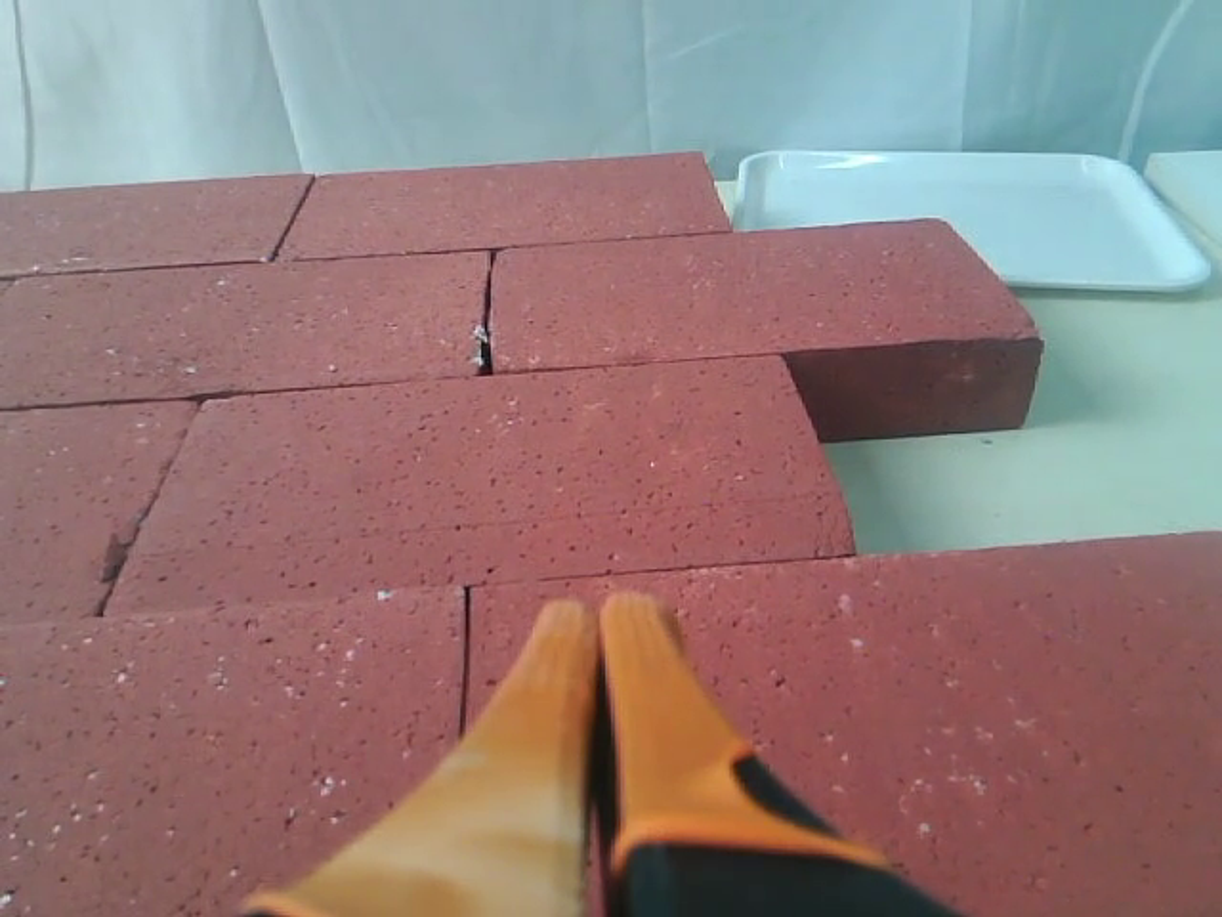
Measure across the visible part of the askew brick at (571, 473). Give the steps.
Actual size ≈ 23.5 cm
Opposite edges: (154, 508), (822, 452)
Size in the image = √((822 − 154)² + (508 − 452)²) = 670 px
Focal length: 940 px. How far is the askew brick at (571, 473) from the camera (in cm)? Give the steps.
Distance = focal length × actual size ÷ size in the image = 940 × 23.5 ÷ 670 = 33.0 cm
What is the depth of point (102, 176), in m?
0.687
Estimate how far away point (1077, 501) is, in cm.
38.4
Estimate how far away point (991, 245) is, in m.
0.566
